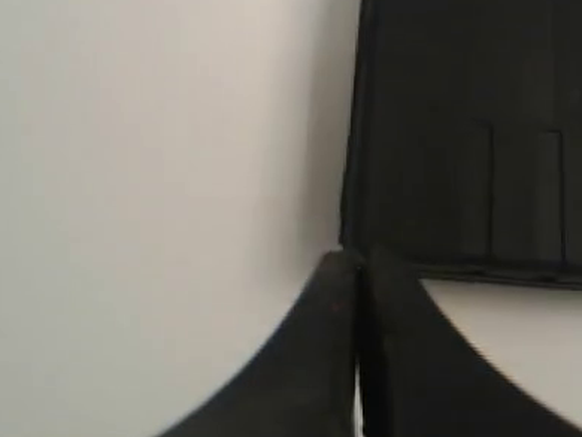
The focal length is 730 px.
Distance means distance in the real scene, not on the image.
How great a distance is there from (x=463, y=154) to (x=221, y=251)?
158 millimetres

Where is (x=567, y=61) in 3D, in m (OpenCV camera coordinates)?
(0.160, -0.090, 0.407)

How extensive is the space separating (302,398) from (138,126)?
0.423 m

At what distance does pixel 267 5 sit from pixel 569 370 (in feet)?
0.985

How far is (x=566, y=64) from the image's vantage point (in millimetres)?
407

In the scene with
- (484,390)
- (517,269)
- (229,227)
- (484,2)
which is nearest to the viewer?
(484,390)

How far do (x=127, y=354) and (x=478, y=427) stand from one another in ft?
1.304

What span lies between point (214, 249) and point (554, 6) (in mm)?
251

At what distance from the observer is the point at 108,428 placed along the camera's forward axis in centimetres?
43.8

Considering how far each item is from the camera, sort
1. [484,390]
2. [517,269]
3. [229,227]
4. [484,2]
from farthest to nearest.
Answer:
[229,227], [484,2], [517,269], [484,390]

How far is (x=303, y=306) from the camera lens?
9.8 cm

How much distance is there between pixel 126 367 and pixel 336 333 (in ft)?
1.223

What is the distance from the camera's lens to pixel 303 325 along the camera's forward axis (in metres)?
0.093

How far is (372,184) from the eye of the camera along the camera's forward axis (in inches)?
15.54

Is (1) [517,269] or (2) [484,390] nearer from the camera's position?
(2) [484,390]

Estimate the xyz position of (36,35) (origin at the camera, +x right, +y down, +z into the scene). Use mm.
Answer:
(-169, -123, 500)

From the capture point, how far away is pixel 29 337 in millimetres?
452

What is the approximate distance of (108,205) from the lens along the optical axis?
0.468 m

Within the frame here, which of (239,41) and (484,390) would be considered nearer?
(484,390)

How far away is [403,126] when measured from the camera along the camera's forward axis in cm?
40.2

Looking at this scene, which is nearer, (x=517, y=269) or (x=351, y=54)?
(x=517, y=269)

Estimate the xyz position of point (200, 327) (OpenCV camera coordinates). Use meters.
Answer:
(-0.052, 0.063, 0.446)

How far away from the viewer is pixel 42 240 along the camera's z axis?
0.465 m
